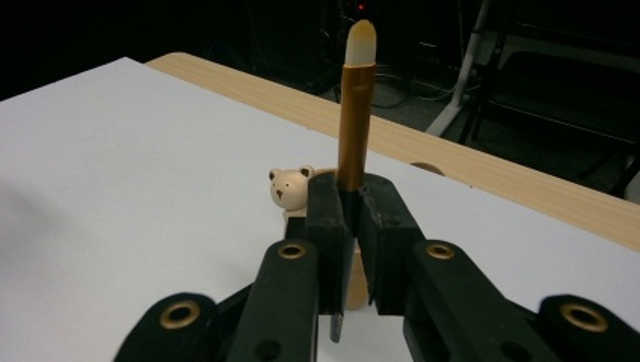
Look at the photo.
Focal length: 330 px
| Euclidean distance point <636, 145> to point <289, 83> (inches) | 53.7 |
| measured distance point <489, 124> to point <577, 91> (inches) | 26.7 |
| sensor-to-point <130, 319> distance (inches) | 9.4 |
